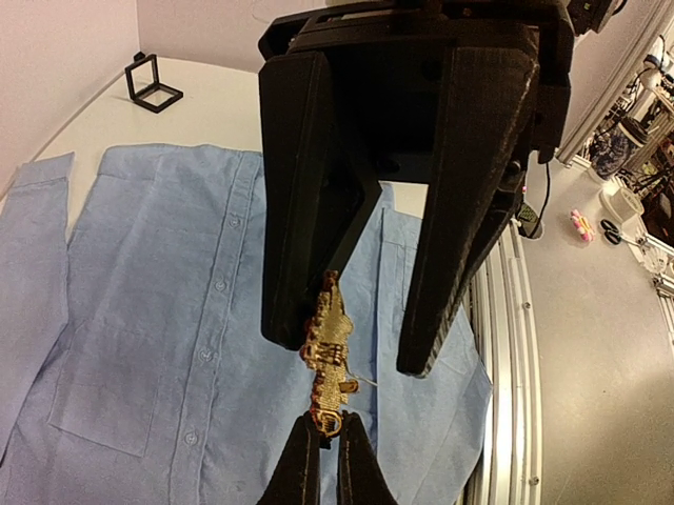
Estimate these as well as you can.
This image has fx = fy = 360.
Calculate the distance from the small black square box at (154, 81) to the spot at (262, 23). Measure in mm. Just the number.
Answer: 247
Please determine how far apart the spot at (444, 25) and the spot at (562, 461) are. Measure in mm. Just the number.
Answer: 488
Relative to the camera, is the spot at (259, 470) farther off than the small black square box at (154, 81)?
Answer: No.
Which is closer: the spot at (262, 23), the spot at (395, 348)?
Answer: spot at (395, 348)
How far from the camera would you say the spot at (370, 294) is, in mm? Just the number.
Answer: 427
What's the camera depth reading for the spot at (562, 461), in mm? Just the number.
Answer: 325
